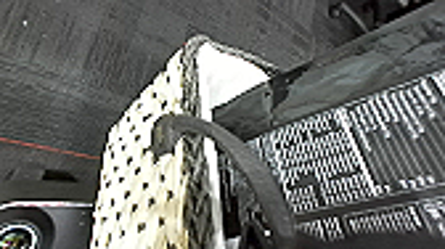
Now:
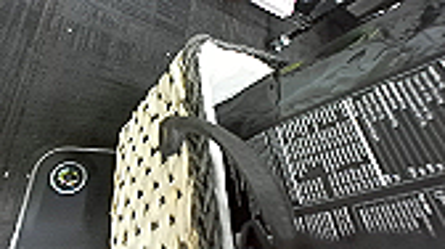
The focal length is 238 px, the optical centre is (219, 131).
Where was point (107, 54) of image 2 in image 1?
[91, 55]
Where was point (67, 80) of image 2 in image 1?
[45, 84]
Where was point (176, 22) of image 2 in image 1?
[169, 21]
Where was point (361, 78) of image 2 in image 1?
moved
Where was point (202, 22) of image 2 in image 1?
[199, 21]
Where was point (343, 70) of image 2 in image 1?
moved
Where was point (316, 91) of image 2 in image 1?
moved
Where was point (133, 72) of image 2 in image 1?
[120, 76]
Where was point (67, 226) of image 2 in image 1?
out of view
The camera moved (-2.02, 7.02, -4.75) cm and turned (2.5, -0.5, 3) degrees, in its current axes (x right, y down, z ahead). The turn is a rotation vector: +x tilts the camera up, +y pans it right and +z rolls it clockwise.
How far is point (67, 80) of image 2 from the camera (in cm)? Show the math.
In image 1: (45, 84)
Lens distortion: small
With the camera's turn undone = (45, 84) rotated by (-2.5, 0.5, -3) degrees = (47, 104)
Disparity in y = 104 − 80 = 24 px
Pixels from centre = 104 − 131 = -27 px
Depth = (focal length × move down − pixels from centre × move ahead) ÷ disparity = (238 × 7.02 − (-27) × (-4.75)) ÷ 24 = (1670.76 − 128.25) ÷ 24 = 1542.51 ÷ 24 = 64.3 cm
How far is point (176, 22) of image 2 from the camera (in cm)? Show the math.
In image 1: (169, 21)
Lens distortion: small
With the camera's turn undone = (169, 21) rotated by (-2.5, 0.5, -3) degrees = (167, 36)
Disparity in y = 36 − 22 = 14 px
Pixels from centre = 36 − 131 = -95 px
Depth = (focal length × move down − pixels from centre × move ahead) ÷ disparity = (238 × 7.02 − (-95) × (-4.75)) ÷ 14 = (1670.76 − 451.25) ÷ 14 = 1219.51 ÷ 14 = 87.1 cm
